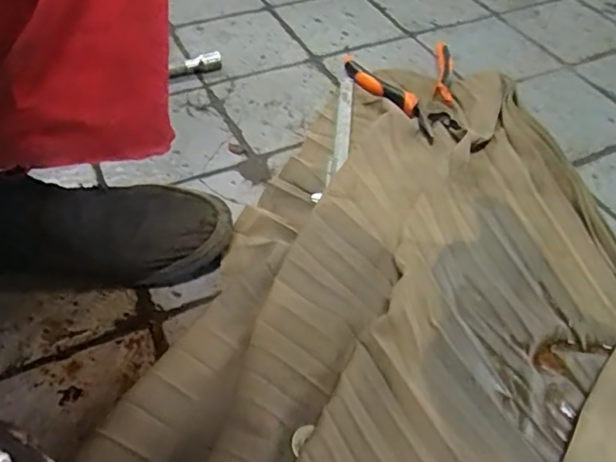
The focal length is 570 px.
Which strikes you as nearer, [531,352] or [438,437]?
[438,437]

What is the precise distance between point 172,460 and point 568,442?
0.916ft

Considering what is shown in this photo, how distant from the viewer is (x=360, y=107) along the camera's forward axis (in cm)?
66.9

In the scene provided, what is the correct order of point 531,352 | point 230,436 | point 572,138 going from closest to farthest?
point 230,436 < point 531,352 < point 572,138

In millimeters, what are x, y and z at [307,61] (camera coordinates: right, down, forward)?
(-1, -222, 740)

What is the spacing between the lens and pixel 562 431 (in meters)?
0.410

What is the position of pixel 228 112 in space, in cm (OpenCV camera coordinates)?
(-9.4, -14.0, 67.0)

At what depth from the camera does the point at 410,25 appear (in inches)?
30.97

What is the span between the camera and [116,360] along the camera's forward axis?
45.3cm

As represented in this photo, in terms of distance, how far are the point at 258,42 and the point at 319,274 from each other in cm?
42.2

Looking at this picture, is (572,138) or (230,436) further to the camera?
(572,138)

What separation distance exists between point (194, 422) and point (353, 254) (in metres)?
0.195

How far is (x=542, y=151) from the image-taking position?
593 mm

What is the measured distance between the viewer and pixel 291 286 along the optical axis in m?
0.479

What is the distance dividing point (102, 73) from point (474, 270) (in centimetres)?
34.7

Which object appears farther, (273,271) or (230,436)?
(273,271)

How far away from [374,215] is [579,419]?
240 millimetres

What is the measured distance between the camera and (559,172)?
1.883 ft

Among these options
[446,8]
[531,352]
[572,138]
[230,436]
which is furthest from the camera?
[446,8]

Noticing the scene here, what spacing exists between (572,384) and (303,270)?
232 mm

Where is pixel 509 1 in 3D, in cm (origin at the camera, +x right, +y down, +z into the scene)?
(29.3, -33.4, 81.9)

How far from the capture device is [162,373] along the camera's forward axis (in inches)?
16.70

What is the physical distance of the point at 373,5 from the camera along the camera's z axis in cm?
85.5
